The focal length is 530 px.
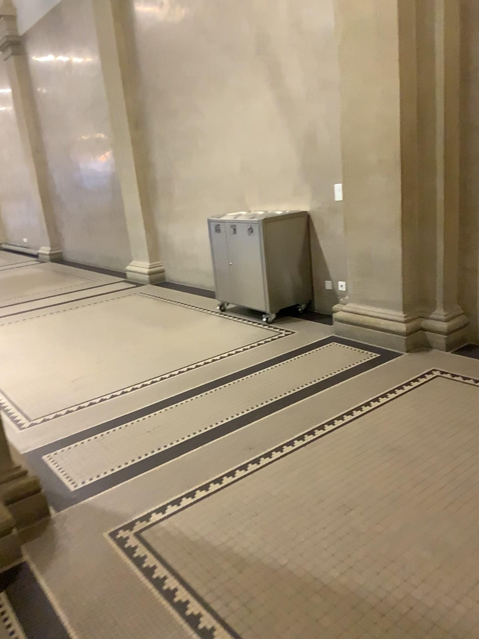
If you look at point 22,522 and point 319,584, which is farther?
point 22,522

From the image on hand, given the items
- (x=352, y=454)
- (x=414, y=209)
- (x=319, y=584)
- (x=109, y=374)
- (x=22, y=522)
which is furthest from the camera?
(x=109, y=374)

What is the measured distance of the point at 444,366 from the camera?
3662 mm

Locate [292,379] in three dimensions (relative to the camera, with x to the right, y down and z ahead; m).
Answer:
(0.38, 0.47, 3.73)

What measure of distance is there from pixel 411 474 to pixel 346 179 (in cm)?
252

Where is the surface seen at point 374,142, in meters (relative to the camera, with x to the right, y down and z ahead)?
(1.01, -1.27, 3.94)

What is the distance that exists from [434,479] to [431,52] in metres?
2.86

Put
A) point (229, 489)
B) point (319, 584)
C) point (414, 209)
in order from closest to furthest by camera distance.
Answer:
point (319, 584) → point (229, 489) → point (414, 209)

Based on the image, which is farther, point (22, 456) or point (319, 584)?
point (22, 456)

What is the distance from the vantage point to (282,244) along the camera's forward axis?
4.92 m

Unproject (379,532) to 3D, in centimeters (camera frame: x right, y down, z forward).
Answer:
(57, 88, 213)

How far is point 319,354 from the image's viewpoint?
4164mm

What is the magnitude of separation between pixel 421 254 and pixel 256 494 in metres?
2.37

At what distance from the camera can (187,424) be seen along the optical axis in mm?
3215

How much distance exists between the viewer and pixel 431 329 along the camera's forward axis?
4.00m

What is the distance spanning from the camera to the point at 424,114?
3.76m

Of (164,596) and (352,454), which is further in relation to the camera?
(352,454)

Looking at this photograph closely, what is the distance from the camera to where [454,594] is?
5.92ft

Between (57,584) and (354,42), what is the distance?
380cm

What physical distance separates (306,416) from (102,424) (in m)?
1.27

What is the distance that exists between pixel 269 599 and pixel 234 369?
2.23m

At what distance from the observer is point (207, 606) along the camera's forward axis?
6.07 ft

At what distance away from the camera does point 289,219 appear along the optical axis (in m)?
4.91
